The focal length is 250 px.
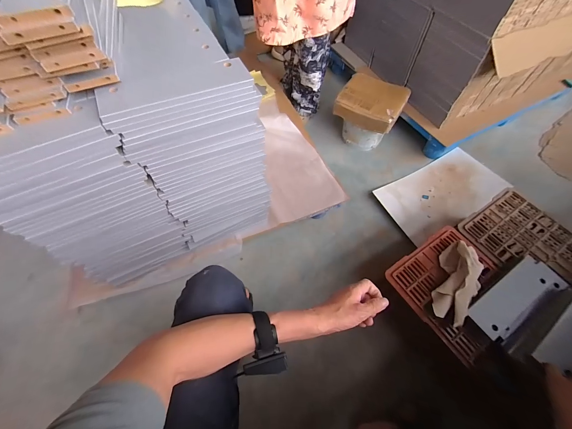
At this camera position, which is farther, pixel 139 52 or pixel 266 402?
pixel 266 402

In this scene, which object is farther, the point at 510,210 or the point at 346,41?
the point at 346,41

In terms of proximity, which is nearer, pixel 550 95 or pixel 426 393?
pixel 426 393

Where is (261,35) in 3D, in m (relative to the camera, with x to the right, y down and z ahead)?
(-0.089, -0.659, 0.919)

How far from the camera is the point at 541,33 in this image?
0.835 meters

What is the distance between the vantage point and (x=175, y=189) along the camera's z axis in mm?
609

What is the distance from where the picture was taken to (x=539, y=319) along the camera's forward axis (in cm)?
56.4

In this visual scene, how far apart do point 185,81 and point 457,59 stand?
966 mm

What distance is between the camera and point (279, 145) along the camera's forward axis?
3.416 ft

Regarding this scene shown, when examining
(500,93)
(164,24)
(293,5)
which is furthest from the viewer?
(500,93)

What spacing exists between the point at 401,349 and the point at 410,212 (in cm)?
52.7

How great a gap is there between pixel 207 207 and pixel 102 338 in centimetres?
64.2

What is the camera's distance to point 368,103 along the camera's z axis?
1.058 metres

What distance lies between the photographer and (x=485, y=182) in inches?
40.69

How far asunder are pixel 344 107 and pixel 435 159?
48.5 cm

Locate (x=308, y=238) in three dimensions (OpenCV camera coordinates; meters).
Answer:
(0.093, 0.096, 1.014)

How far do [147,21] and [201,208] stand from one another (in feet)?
1.659

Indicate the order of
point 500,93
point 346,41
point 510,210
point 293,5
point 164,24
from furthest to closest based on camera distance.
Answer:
point 346,41 > point 500,93 > point 293,5 > point 510,210 > point 164,24

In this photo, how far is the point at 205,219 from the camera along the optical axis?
0.762m

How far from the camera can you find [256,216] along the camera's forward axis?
2.826ft

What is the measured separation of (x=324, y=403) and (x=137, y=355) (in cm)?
66.4

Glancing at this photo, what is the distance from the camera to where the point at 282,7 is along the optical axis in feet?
2.756

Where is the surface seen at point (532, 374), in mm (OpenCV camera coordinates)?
(494, 319, 500)
